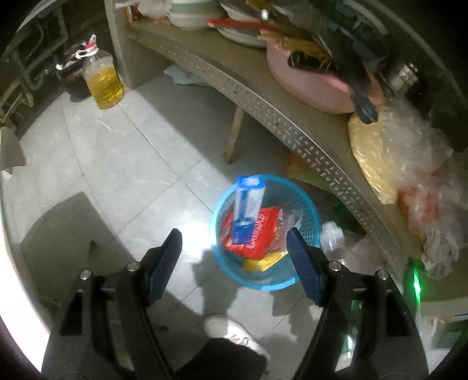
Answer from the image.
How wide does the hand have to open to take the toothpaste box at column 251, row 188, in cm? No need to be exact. approximately 5 centimeters
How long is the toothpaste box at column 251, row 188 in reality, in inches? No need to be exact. approximately 6 inches
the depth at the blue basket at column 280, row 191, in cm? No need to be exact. approximately 43 centimeters
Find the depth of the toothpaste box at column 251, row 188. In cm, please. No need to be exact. approximately 35 centimeters
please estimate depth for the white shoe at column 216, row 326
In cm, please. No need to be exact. approximately 41 centimeters
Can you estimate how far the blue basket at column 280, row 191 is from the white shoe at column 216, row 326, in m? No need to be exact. approximately 0.43 meters
